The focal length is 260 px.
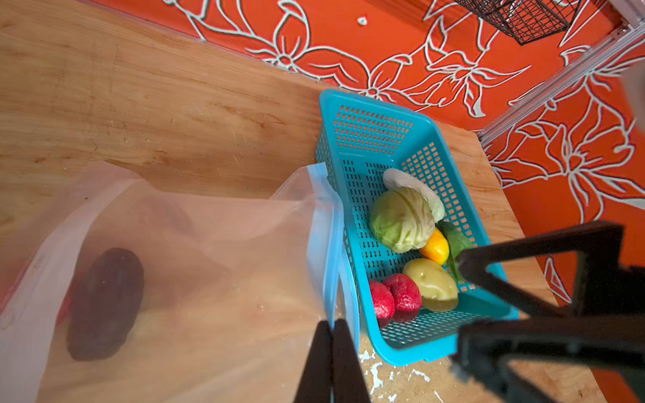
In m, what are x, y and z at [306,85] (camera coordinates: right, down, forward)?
(-0.034, -0.236, 0.549)

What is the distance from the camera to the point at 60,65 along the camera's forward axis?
34.3cm

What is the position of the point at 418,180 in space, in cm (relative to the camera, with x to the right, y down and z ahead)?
(17.8, -3.8, 47.6)

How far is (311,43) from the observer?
52.7 cm

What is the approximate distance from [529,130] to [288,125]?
733 mm

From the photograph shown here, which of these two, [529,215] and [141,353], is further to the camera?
[529,215]

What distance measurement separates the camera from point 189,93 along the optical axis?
1.351 feet

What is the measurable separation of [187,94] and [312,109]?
0.742 ft

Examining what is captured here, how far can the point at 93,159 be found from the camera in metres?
0.318

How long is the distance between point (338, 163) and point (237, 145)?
0.175 meters

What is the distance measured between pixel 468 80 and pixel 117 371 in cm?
83.2

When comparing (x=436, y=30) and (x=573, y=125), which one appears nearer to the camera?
(x=436, y=30)

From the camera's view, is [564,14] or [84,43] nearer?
[84,43]

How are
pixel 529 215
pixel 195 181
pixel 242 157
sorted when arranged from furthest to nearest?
pixel 529 215
pixel 242 157
pixel 195 181

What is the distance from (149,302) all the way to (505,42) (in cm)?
80.6

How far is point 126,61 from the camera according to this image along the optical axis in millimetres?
387

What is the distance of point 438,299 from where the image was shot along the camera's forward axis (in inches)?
15.64

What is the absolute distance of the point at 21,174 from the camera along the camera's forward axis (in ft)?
0.926

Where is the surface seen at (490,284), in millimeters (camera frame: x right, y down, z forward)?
(104, 47, 161)

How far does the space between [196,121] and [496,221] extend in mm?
689

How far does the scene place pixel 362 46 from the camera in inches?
21.50

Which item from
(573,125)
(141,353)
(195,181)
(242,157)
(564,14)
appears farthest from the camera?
(573,125)

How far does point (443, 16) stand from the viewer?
0.508m
